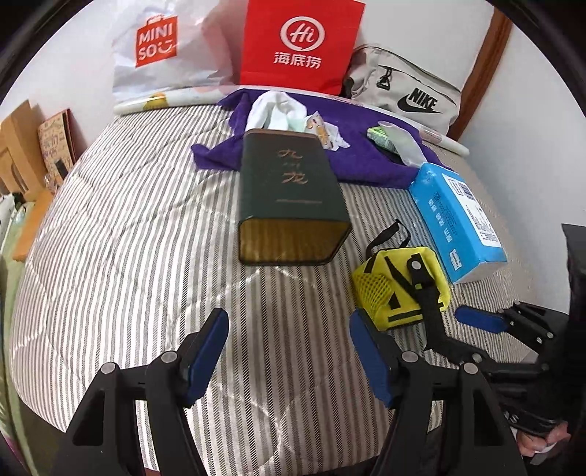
Prompt: need width of the dark green tin
In centimeters, please. Just the number.
Response: 7.6

Prompt: The pouch vs the purple towel, which is nearer the lens?
Response: pouch

Prompt: How far away from the viewer does the white fruit-print cloth sit (centimeters)? Just the number.
Response: 23.9

